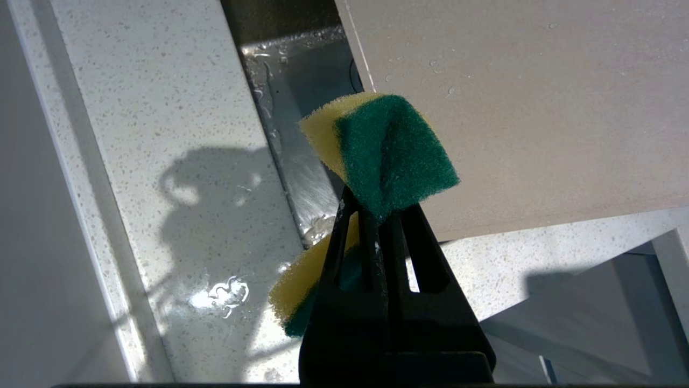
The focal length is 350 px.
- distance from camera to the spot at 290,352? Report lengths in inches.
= 14.1
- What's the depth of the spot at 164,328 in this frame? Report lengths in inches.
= 13.2
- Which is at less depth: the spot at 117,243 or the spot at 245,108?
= spot at 117,243
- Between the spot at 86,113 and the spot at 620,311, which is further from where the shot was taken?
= spot at 620,311
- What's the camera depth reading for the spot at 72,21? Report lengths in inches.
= 13.7
